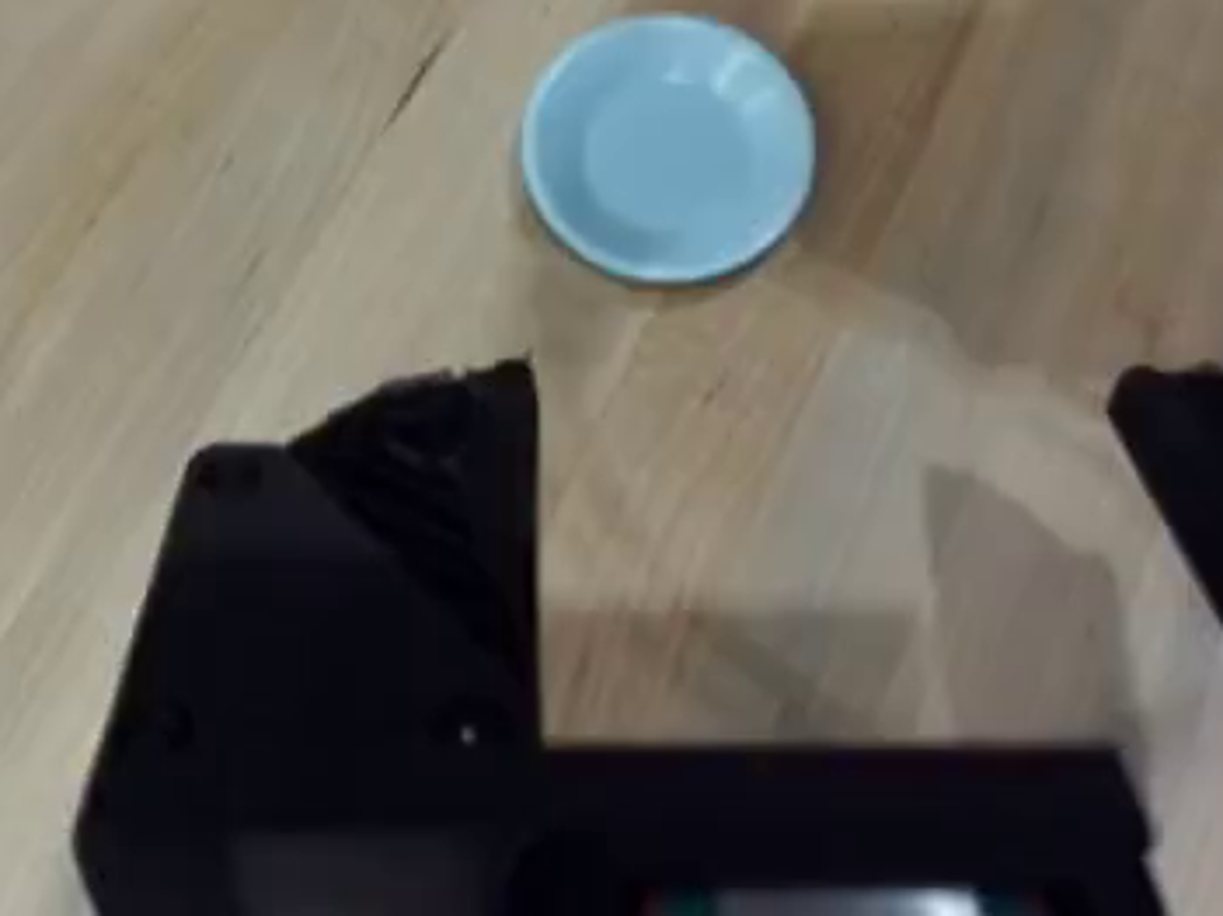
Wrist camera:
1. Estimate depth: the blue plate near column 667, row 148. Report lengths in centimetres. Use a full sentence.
In this image, the depth of the blue plate near column 667, row 148 is roughly 34.9 centimetres.
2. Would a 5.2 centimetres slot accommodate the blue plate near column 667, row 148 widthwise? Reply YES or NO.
NO
